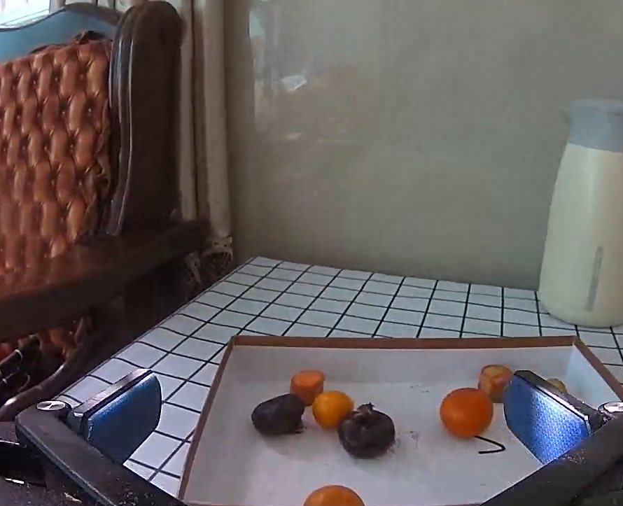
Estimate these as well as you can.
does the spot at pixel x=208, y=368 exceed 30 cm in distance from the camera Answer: yes
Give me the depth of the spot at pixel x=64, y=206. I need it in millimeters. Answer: Close to 690 mm.
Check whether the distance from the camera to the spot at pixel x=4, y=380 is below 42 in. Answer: yes
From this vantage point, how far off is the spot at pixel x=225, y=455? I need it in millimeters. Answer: 368 mm.
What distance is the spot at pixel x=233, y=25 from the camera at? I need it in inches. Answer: About 30.5 in.
